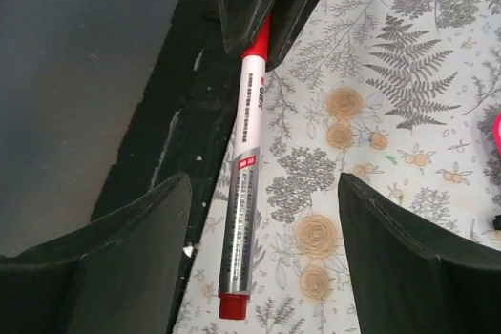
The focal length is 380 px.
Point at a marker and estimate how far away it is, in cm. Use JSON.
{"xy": [236, 261], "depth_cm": 12.1}
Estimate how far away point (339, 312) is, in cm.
31.9
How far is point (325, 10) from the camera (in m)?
0.472
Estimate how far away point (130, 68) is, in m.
0.471
